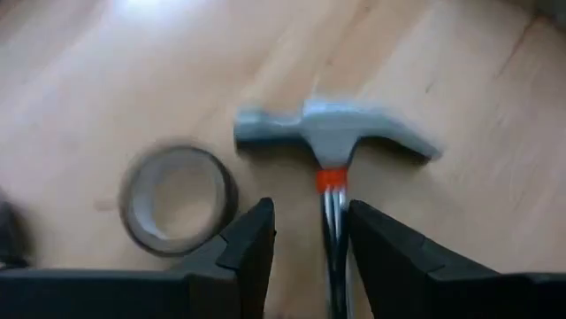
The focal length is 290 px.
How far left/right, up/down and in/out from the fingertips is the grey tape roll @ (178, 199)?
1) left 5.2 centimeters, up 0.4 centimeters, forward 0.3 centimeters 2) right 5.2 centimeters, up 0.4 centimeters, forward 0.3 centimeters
1
